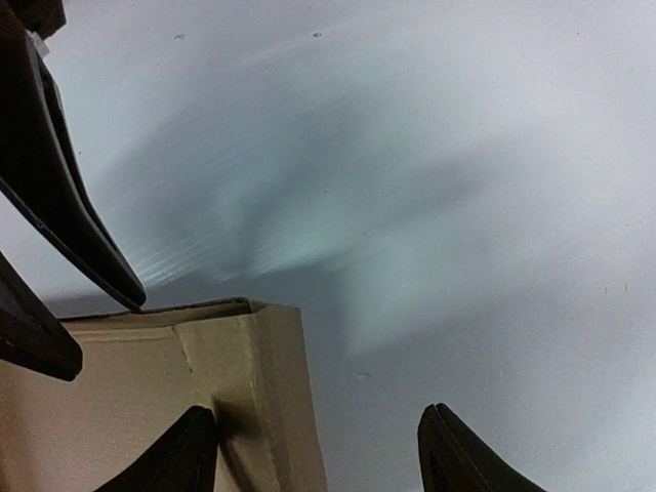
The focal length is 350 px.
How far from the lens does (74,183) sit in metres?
0.068

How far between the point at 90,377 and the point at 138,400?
0.106 ft

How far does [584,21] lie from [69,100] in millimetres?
362

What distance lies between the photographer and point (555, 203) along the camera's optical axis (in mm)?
143

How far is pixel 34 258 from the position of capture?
165 millimetres

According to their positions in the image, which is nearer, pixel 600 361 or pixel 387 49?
pixel 600 361

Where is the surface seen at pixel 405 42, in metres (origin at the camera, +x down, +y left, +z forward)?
(-0.111, -0.046, 0.166)

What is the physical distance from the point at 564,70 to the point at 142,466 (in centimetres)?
25.6

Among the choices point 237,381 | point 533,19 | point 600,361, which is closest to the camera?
point 237,381

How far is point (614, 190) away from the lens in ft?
0.460

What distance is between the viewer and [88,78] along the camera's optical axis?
187 millimetres

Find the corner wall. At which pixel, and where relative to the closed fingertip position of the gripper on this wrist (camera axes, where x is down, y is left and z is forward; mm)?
(265, 390), offset (-16, 13, -10)

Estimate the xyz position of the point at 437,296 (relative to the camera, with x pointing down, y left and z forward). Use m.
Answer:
(0.021, -0.049, 0.141)

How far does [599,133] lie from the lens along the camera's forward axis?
14.7cm

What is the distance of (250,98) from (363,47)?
0.066m

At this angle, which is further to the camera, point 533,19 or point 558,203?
point 533,19

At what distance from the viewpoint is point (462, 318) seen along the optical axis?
0.138m

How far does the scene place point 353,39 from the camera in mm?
169
